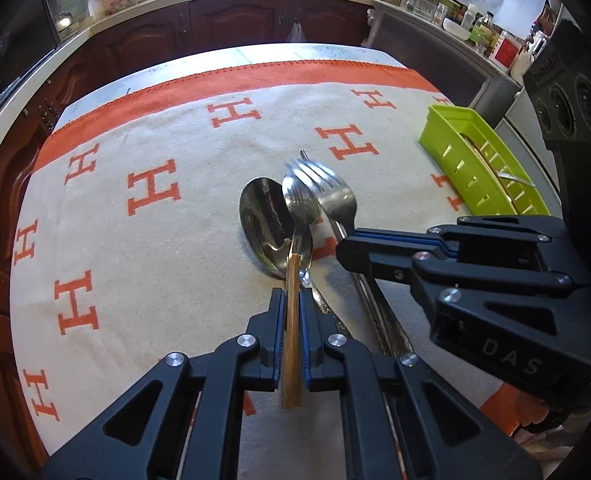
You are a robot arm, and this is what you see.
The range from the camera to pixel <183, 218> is 148 mm.
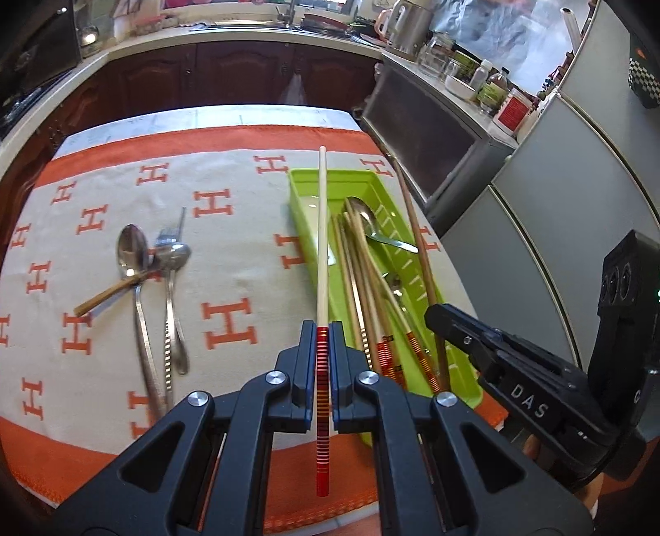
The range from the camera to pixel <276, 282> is 248 mm.
